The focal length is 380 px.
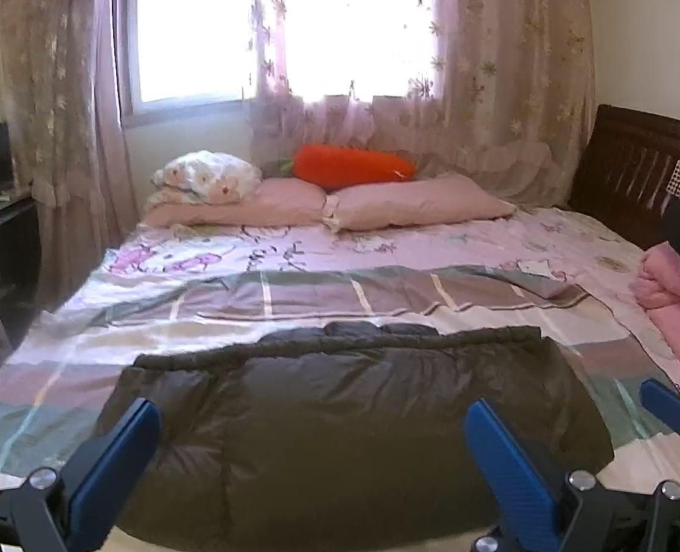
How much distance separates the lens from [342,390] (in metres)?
0.321

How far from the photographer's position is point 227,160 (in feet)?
3.772

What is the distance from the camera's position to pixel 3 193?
1047mm

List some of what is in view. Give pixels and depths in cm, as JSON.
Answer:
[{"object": "orange carrot plush", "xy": [351, 166], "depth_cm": 130.4}, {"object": "dark brown puffer jacket", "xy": [348, 437], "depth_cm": 28.7}, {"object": "bed", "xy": [26, 394], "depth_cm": 42.0}]

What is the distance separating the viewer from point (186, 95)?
130.3 cm

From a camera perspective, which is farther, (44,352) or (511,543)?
(44,352)

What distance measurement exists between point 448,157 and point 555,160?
1.627ft

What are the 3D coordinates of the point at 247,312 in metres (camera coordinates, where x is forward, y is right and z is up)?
(0.671, -0.169, -0.067)

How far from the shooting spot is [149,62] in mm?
1220

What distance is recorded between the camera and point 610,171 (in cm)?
120.5

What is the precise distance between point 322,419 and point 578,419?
0.277m

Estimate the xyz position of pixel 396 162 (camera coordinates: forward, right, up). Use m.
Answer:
(1.346, 0.214, 0.424)

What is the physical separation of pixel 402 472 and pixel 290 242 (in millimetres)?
802

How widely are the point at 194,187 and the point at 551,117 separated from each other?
1.427 metres

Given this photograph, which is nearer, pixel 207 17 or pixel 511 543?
pixel 511 543

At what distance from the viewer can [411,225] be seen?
1123mm

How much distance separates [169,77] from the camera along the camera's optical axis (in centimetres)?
126.2

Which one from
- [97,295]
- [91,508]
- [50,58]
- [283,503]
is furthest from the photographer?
[50,58]
